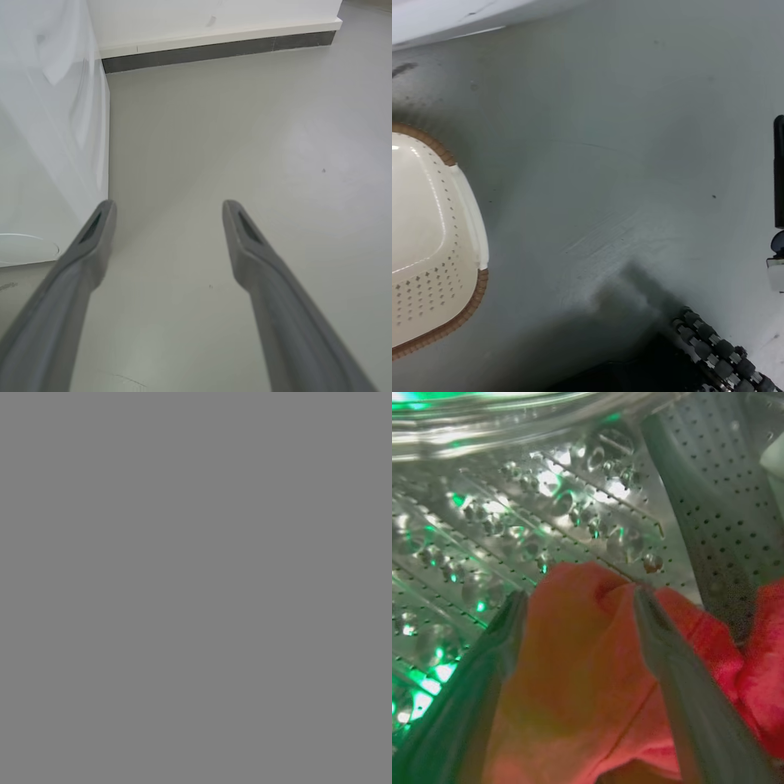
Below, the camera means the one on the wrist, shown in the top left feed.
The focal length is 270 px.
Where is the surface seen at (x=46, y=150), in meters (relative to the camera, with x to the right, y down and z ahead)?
(-0.143, -0.044, 0.243)

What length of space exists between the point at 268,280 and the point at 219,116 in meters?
0.636

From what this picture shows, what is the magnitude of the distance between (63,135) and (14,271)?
11.27 inches

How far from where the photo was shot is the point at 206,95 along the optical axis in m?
0.722

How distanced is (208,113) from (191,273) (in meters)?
0.410

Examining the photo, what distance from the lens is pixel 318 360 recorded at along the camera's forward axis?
60 millimetres

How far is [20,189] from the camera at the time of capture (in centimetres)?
25.9

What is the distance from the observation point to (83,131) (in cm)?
39.1

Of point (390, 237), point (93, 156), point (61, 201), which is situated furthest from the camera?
point (390, 237)

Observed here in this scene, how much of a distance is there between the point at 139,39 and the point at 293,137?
49.5 centimetres

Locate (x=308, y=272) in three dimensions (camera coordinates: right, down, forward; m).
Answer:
(0.179, 0.122, 0.452)

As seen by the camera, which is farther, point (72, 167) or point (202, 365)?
point (202, 365)

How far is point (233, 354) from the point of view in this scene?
380 millimetres

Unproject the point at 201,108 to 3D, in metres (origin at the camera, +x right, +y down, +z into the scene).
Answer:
(0.012, -0.225, 0.693)

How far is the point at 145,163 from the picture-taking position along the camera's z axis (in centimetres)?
58.7

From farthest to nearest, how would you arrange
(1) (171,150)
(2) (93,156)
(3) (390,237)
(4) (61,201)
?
(1) (171,150), (3) (390,237), (2) (93,156), (4) (61,201)

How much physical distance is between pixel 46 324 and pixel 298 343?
5.9 cm

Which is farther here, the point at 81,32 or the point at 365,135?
the point at 365,135

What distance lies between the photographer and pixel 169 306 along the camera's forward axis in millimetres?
416

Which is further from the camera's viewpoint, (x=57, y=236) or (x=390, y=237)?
(x=390, y=237)

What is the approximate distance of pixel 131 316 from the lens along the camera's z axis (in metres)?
0.405

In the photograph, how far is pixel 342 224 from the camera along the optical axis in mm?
506

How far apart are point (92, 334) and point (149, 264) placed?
0.135 m
